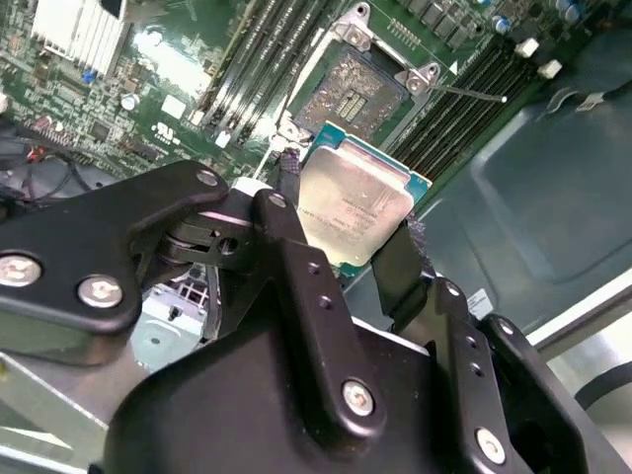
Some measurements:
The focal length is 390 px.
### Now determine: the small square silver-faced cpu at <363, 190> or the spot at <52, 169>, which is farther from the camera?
The spot at <52, 169>

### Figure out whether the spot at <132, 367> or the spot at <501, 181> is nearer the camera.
The spot at <132, 367>

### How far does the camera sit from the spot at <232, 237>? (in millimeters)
Approximately 106 millimeters

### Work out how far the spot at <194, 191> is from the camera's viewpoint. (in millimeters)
Approximately 97 millimeters

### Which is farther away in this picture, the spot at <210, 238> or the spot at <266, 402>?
The spot at <210, 238>

